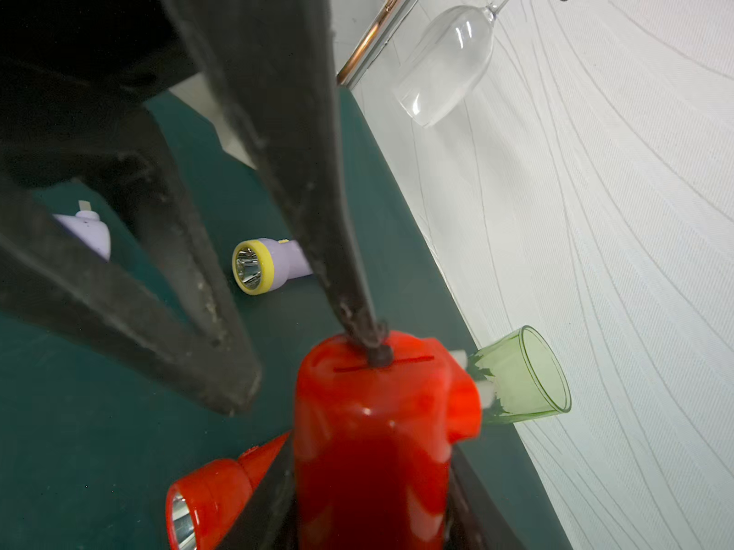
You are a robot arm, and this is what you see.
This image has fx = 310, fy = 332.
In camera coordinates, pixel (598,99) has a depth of 43.4 centimeters.
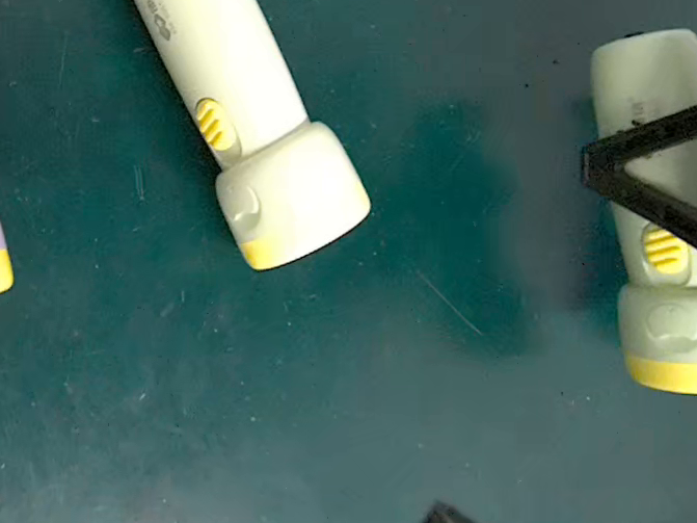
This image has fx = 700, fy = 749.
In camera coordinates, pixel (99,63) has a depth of 22.5 centimeters.
